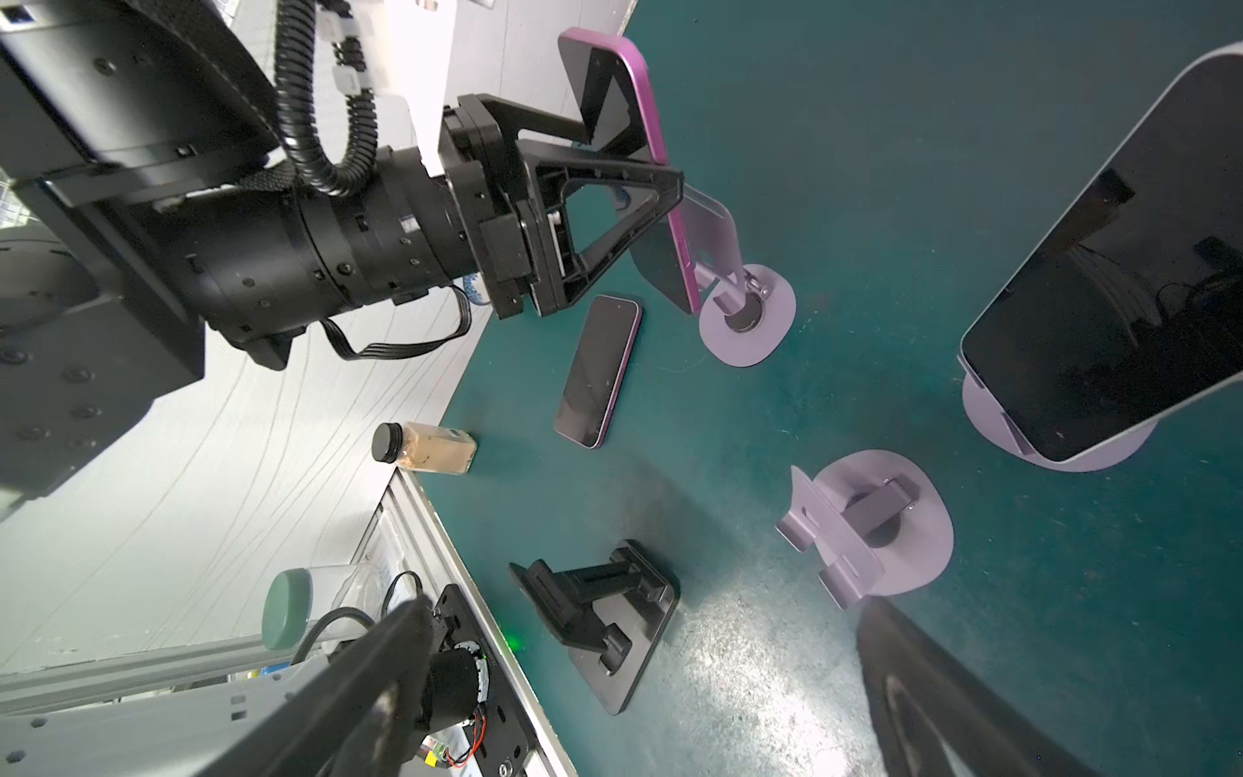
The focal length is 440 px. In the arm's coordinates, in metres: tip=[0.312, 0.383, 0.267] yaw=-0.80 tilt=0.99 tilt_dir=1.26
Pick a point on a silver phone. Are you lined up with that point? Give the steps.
Silver phone: pixel (1109, 303)
Going straight down, the gripper lands at: (861, 582)
Error right in the picture ≈ 0.121 m
Error up in the picture ≈ 0.094 m
Picture right, in the arm's axes = (cos(yaw), sin(yaw)) = (cos(-0.80), sin(-0.80)) = (0.697, -0.717)
Picture up, in the arm's axes = (-sin(yaw), cos(yaw)) = (0.717, 0.697)
Move = error right × picture right + error up × picture up = 0.121 × (0.697, -0.717) + 0.094 × (0.717, 0.697) = (0.152, -0.021) m
Target = tip + move = (0.312, 0.383) + (0.152, -0.021) = (0.464, 0.362) m
Length of the move = √(0.152² + (-0.021)²) = 0.153 m
Lined up (within 0.02 m)? 0.153 ≥ 0.02, so no
